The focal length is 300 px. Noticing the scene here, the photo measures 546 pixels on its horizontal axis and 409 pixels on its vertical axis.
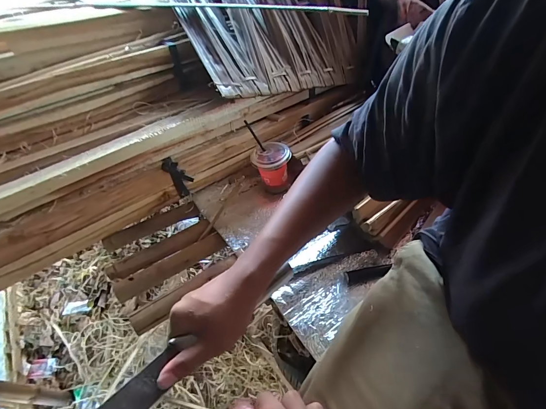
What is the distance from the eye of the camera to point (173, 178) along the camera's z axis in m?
0.709

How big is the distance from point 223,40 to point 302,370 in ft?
2.559

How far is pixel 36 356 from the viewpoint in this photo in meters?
1.033

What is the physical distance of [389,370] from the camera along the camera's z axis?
31.1 centimetres

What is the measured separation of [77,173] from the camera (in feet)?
1.914

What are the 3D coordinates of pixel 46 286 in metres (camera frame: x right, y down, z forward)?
(-0.876, 0.318, 1.198)

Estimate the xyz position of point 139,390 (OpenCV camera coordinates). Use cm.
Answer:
(-13.4, 18.5, 31.0)

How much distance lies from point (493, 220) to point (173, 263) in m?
0.581

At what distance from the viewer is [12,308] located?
1.104 m

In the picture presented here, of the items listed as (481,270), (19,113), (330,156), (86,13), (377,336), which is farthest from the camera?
(86,13)

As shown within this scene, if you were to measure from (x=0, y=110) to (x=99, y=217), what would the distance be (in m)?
0.277

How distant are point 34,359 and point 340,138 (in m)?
1.240

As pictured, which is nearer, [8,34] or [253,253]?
[253,253]

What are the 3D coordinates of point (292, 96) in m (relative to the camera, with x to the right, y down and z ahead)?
(0.055, -0.297, 0.822)

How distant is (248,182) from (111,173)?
321mm

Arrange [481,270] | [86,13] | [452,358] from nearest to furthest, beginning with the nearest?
[481,270] → [452,358] → [86,13]

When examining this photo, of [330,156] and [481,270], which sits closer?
[481,270]

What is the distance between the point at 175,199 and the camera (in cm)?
74.1

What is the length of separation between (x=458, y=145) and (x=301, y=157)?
1.760ft

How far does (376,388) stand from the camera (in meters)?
0.306

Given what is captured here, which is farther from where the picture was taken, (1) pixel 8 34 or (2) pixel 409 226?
(1) pixel 8 34

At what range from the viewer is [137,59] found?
2.282ft

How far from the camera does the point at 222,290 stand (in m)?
0.337
